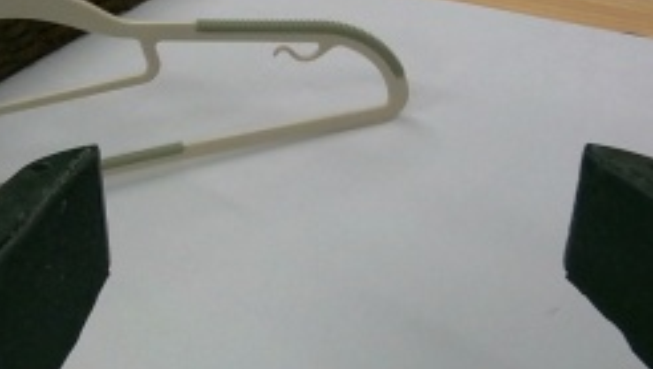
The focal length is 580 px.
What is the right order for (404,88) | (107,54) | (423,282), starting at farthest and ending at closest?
(107,54), (404,88), (423,282)

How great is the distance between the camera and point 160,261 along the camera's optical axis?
287 mm

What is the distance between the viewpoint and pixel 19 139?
38.1 cm

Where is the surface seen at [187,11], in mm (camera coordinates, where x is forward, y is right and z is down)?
(489, -123, -151)

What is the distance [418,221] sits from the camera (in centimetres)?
28.7

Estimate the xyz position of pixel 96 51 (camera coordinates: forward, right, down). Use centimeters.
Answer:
(45.8, -19.0, -11.0)

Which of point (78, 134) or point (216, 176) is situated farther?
point (78, 134)

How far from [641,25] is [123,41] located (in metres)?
0.395

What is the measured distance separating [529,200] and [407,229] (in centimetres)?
6.1

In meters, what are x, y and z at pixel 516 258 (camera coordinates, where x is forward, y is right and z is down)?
(0.264, 0.083, 0.032)

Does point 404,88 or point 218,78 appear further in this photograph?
point 218,78

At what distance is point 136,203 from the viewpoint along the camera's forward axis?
12.62 inches

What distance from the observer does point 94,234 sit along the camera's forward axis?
0.092 m

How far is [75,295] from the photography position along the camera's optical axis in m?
0.085

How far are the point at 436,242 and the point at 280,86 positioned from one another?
0.545 ft

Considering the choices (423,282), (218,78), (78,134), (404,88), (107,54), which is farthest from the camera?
(107,54)

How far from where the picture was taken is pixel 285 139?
344 millimetres

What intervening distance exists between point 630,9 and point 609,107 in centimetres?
15.3

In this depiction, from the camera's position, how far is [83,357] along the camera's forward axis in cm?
25.4

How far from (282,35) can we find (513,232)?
0.155 meters

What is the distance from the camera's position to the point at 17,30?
1.414 feet

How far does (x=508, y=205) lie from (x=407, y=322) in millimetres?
81

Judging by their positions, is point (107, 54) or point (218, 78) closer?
point (218, 78)
